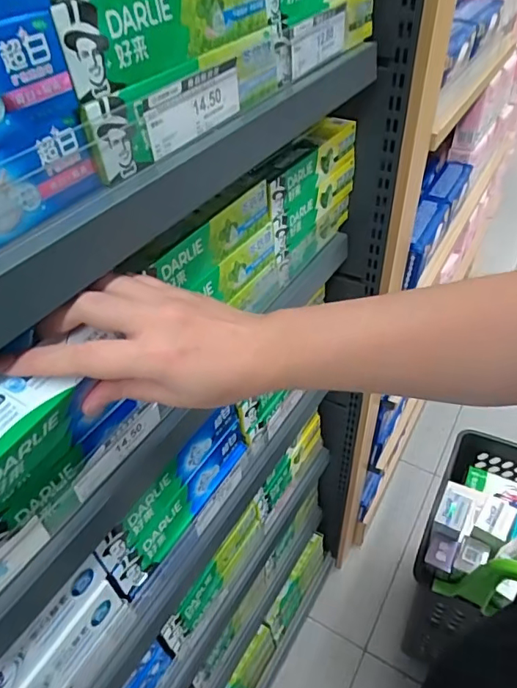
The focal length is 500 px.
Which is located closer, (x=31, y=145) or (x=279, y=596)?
(x=31, y=145)

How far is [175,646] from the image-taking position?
0.712 metres

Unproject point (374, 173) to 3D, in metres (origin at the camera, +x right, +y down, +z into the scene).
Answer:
(0.151, -0.222, 0.660)

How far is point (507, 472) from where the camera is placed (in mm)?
1119

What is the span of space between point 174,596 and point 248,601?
380 millimetres

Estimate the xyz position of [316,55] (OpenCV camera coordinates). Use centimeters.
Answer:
(5.2, -25.9, 45.7)

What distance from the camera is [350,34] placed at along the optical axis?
1.630 feet

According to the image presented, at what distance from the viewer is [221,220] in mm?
465

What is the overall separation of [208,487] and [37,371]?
0.390 meters

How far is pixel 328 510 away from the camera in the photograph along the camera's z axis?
1203 millimetres

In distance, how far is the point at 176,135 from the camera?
340 millimetres

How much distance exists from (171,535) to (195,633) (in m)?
0.275

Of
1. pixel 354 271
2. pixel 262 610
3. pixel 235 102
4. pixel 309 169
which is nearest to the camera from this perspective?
pixel 235 102

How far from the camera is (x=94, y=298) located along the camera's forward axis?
0.302 m

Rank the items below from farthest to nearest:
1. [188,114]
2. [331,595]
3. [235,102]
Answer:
[331,595] > [235,102] > [188,114]

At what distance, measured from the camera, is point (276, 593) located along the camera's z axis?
1.055m

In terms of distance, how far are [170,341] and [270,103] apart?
0.236 metres

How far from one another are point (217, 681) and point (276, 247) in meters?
0.833

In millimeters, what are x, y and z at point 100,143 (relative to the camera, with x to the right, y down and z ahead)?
(-94, -119, 297)

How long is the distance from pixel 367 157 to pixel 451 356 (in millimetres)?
385

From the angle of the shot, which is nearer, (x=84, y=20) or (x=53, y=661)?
(x=84, y=20)

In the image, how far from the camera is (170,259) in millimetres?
423
